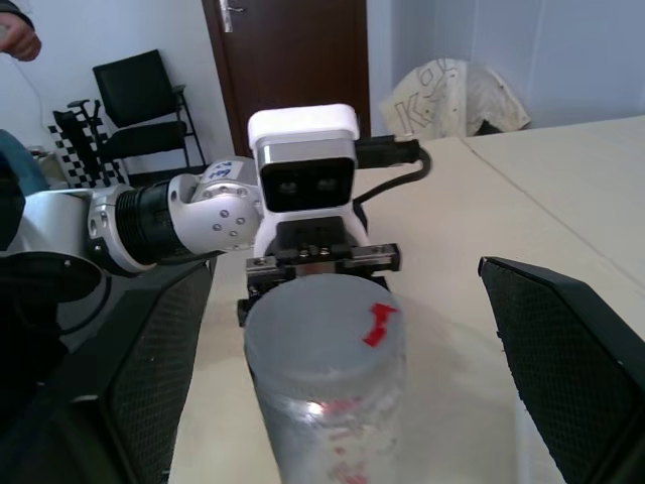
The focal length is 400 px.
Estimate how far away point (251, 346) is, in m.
0.113
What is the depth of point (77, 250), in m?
0.277
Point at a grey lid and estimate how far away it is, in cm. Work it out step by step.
Position in the image: (307, 352)
Edge pixels: (245, 340), (402, 332)
Size in pixels = sqrt((402 - 245)**2 + (340 - 332)**2) = 157 px
Actual size ~ 4.5 cm
Depth = focal length * actual size / size in pixels = 400 * 4.5 / 157 = 11.5 cm
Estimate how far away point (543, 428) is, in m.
0.075
